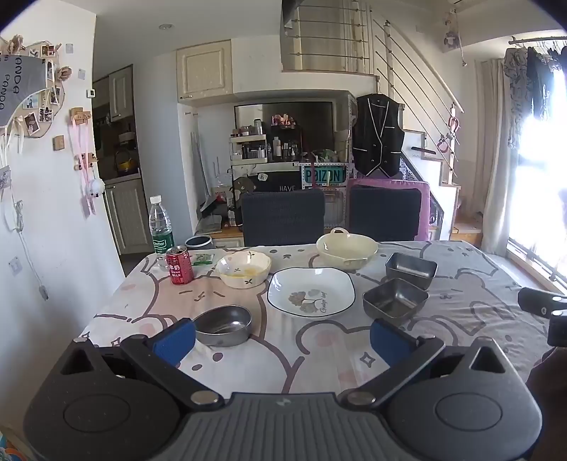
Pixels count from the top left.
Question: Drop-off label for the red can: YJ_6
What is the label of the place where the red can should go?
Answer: The red can should go to YJ_6.

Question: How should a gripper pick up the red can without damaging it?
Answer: Grip its sides gently, keeping it upright.

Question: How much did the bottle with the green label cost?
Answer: Can't tell from a photo.

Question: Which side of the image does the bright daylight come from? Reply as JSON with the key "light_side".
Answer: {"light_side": "right"}

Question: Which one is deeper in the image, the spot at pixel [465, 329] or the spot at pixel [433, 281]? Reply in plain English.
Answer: The spot at pixel [433, 281] lies farther out.

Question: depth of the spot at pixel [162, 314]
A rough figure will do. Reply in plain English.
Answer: Roughly 572 mm from the viewpoint.

